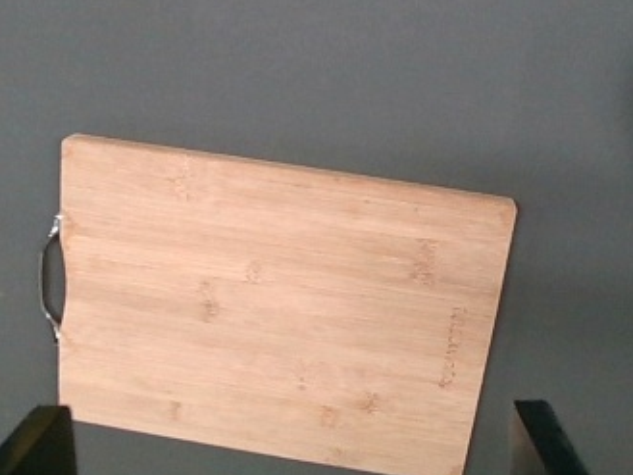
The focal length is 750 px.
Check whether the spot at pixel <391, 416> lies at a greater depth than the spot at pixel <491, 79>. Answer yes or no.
Yes.
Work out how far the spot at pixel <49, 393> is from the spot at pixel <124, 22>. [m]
0.316
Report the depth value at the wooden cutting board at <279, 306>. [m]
0.569
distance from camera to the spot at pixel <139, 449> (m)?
0.646
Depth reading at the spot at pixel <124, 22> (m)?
0.519
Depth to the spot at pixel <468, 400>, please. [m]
0.578
